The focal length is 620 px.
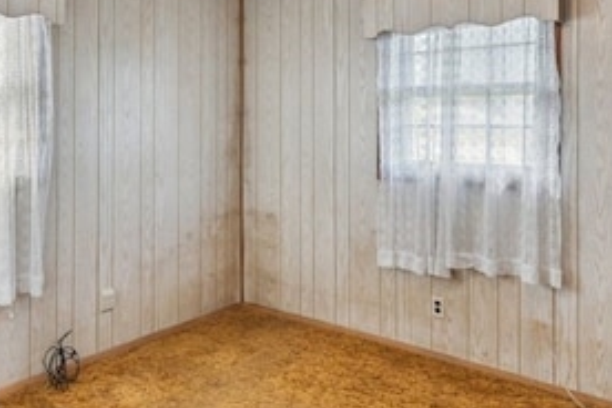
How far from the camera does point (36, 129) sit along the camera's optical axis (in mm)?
3051

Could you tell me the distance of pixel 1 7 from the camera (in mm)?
2805

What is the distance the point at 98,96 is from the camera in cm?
348

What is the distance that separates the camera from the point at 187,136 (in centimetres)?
415

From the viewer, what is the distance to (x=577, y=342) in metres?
3.57

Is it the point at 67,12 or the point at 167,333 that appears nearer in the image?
the point at 67,12

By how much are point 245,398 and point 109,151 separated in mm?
1580

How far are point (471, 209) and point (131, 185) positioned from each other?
202cm

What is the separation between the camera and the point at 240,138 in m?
4.63

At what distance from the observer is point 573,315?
11.7 feet

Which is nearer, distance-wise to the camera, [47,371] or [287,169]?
[47,371]

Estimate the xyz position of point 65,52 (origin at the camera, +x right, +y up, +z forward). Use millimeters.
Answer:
(-1364, 856, 3241)

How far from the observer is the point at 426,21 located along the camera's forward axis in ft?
12.0

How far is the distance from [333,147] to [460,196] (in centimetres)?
93

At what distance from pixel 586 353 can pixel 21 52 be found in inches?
130

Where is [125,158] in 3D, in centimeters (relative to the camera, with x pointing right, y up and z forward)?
(-114, 29, 371)

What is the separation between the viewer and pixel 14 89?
9.58 ft

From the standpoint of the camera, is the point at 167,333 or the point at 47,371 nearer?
the point at 47,371

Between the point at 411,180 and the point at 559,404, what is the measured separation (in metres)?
1.35

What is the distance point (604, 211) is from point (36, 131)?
296 cm

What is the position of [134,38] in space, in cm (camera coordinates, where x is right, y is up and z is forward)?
(-109, 104, 366)
